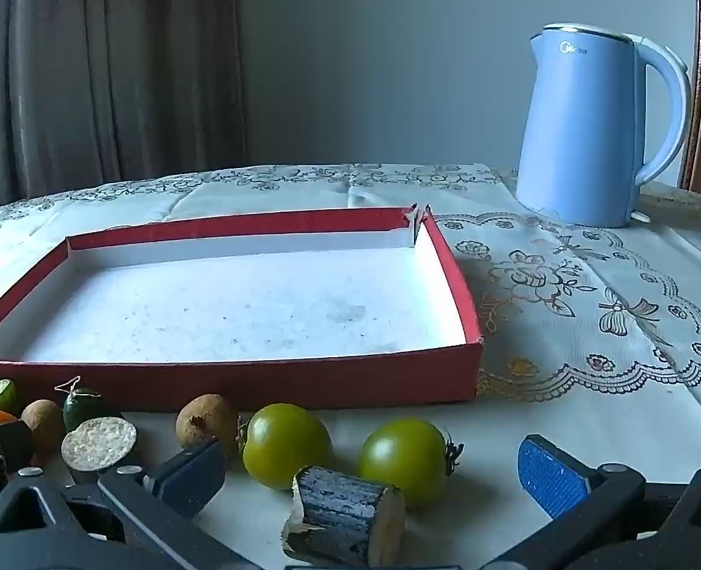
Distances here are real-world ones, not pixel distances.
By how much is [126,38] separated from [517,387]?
1075mm

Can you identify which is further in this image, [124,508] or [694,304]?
[694,304]

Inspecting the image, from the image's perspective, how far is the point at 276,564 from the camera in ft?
0.451

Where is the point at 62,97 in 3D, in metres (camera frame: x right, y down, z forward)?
(-0.598, -0.404, 0.750)

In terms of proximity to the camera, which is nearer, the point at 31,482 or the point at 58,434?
the point at 31,482

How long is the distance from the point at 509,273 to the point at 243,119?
46.16 inches

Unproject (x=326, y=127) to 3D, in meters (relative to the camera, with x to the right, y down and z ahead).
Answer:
(-0.071, -0.446, 1.227)

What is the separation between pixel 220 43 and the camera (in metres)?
1.183

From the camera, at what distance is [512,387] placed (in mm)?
223

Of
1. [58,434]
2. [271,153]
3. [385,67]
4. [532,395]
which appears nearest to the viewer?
[58,434]

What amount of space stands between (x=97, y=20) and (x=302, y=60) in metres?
0.585

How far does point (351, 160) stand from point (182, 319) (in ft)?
3.407

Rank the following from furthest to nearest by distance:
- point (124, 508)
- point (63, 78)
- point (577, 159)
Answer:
1. point (63, 78)
2. point (577, 159)
3. point (124, 508)

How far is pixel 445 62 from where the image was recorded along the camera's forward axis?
3.434 ft

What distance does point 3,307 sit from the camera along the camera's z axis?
10.03 inches

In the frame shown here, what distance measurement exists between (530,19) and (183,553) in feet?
3.954

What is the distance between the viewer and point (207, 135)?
123.7cm

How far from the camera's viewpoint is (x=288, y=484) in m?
0.160

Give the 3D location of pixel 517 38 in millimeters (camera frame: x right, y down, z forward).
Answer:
(400, -622, 952)

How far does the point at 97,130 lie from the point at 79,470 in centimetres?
95.1

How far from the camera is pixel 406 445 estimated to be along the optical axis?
6.06 inches

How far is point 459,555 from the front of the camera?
5.47 inches

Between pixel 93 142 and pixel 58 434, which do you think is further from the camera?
pixel 93 142
